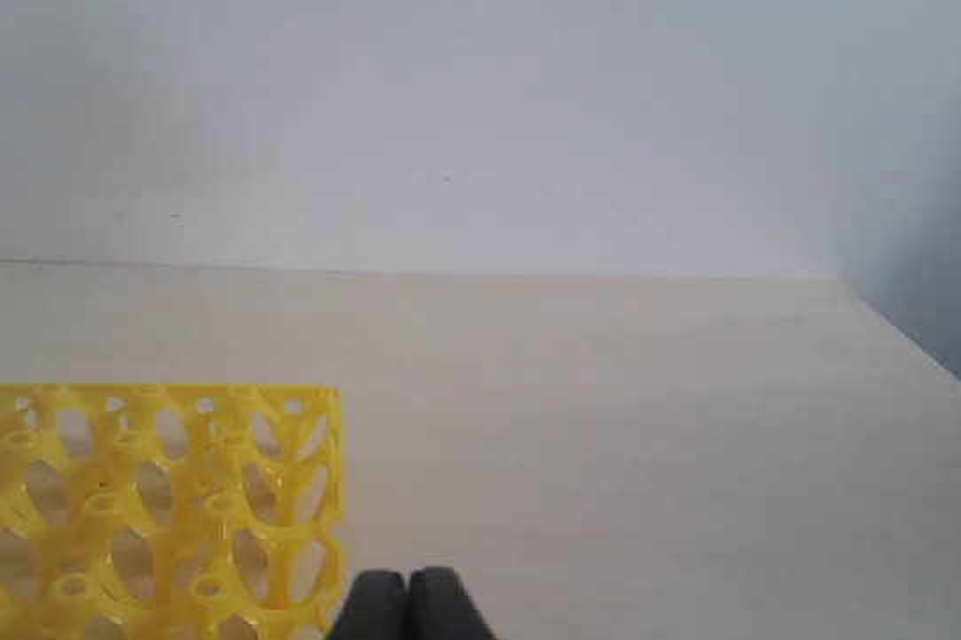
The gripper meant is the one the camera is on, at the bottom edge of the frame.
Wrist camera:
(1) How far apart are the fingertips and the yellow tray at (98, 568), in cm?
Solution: About 25.8 cm
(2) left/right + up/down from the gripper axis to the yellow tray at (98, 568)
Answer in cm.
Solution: Left by 11.6 cm, down by 11.3 cm
